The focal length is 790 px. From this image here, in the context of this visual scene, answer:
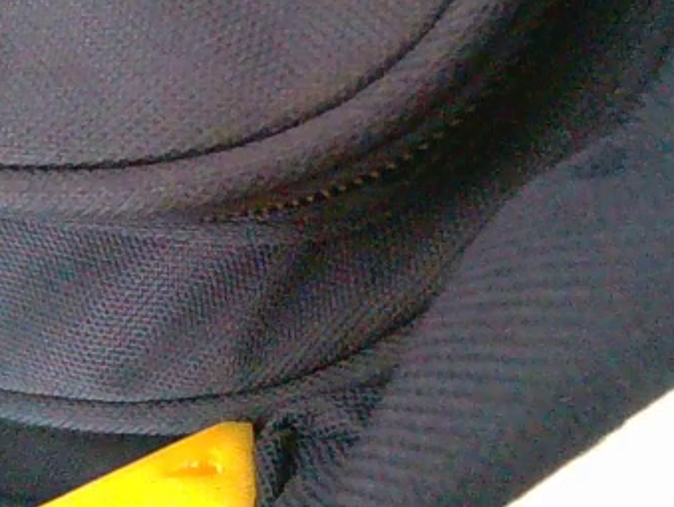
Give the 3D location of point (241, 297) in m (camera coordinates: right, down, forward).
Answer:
(-0.013, 0.006, 0.109)

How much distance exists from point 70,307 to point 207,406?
26 millimetres

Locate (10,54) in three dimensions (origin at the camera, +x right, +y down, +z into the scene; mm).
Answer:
(-46, -28, 105)

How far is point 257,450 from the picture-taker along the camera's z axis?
0.086 m

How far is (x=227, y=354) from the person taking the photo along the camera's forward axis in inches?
4.38

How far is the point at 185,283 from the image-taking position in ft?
0.360

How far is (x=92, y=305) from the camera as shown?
115mm

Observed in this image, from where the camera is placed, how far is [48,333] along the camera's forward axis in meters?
0.118

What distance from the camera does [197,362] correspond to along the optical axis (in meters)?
0.112

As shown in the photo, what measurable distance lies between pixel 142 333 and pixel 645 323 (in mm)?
71

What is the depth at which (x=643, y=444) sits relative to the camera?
0.532 feet

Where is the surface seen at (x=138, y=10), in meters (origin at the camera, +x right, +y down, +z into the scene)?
(-0.026, -0.032, 0.100)

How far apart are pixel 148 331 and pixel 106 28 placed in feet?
0.141

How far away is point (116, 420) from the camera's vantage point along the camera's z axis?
0.117 m

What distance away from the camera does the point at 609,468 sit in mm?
167
